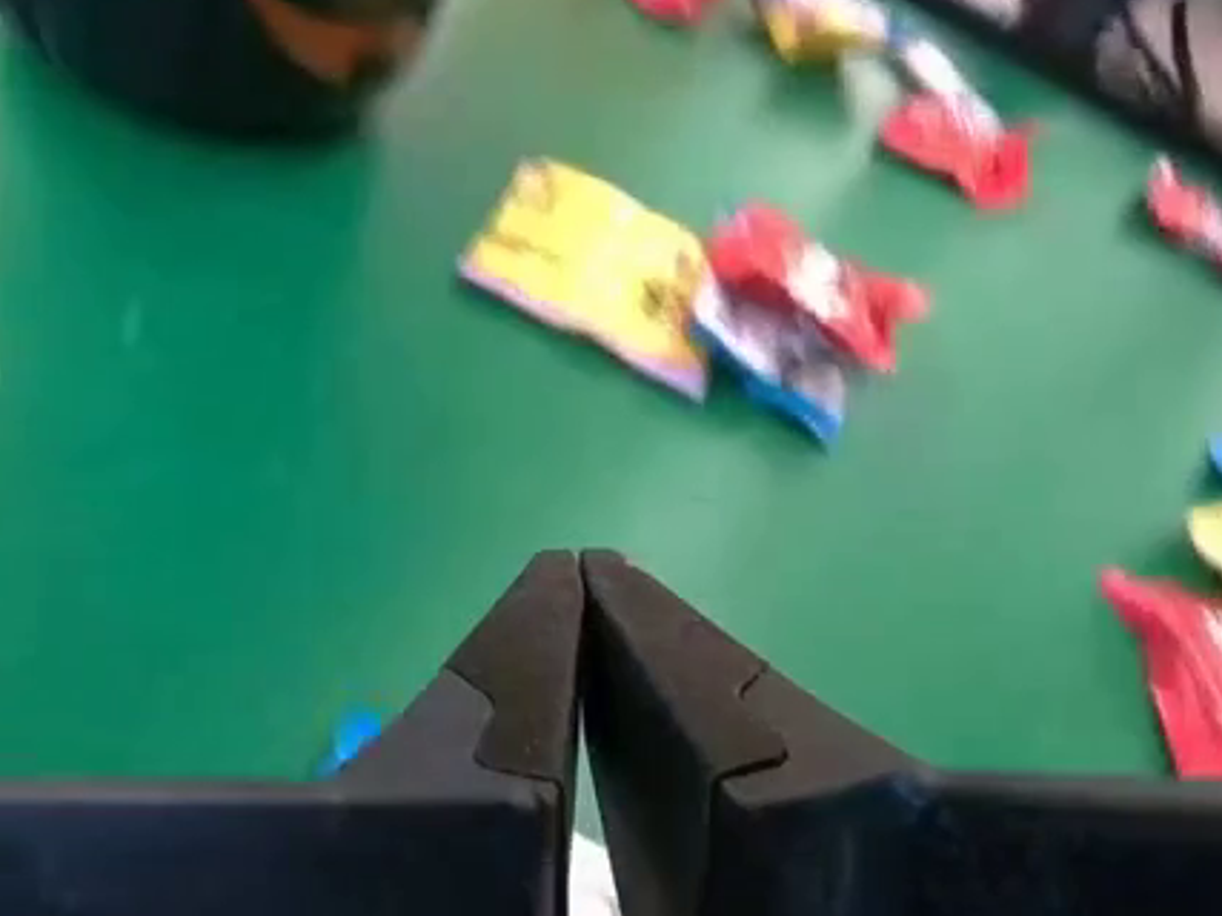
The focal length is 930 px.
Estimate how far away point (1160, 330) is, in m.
0.419
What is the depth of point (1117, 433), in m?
0.351
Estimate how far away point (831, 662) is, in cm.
23.6
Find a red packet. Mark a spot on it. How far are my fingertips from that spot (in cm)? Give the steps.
Where the fingertips would meet: pixel (587, 597), depth ≈ 11.0 cm
Red packet: pixel (942, 135), depth ≈ 45.5 cm
Forward = object depth − fingertip depth = 45.5 − 11.0 = 34.5 cm
Right of the fingertips ≈ 20.8 cm
Down from the fingertips ≈ -16.7 cm
Straight-line distance = √(forward² + right² + down²) = √(34.5² + 20.8² + (-16.7)²) = 43.6 cm
